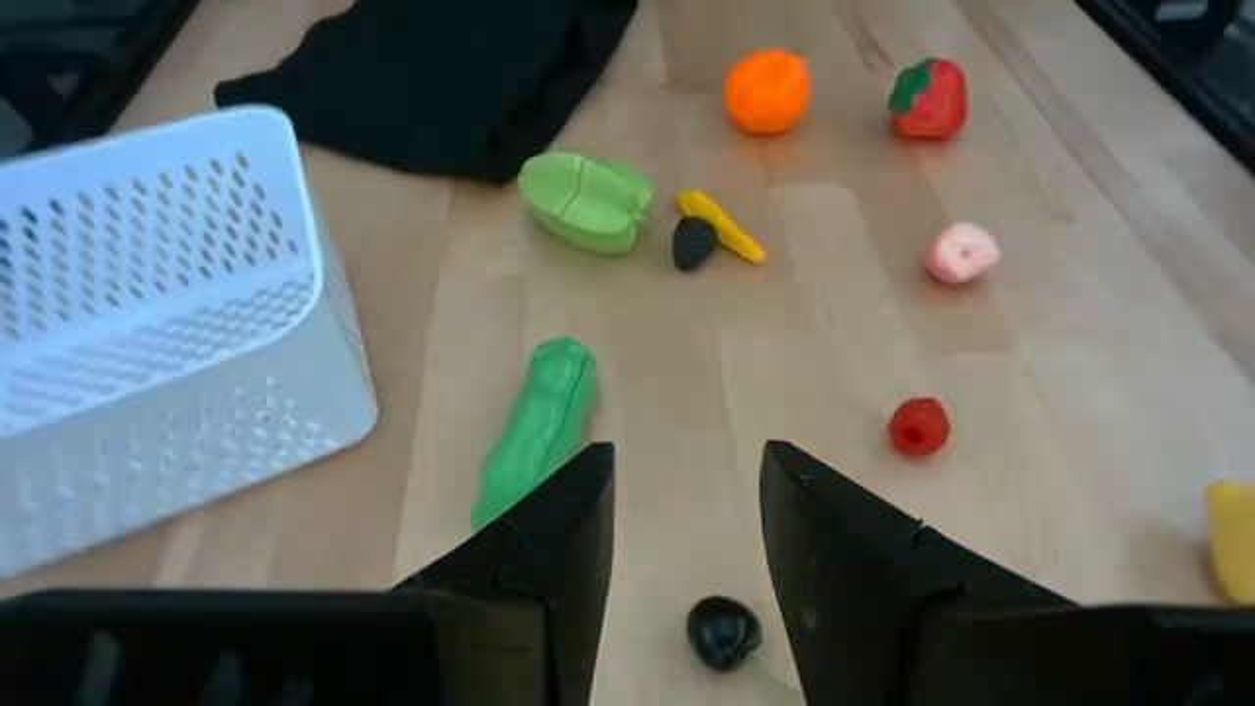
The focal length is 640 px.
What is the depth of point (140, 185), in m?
0.284
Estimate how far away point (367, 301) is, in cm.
32.6
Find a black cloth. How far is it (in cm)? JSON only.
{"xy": [434, 87], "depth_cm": 41.3}
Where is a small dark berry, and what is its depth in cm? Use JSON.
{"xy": [695, 238], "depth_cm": 32.5}
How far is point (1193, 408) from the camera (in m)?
0.276
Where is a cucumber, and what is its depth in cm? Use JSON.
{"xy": [538, 442], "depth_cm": 24.5}
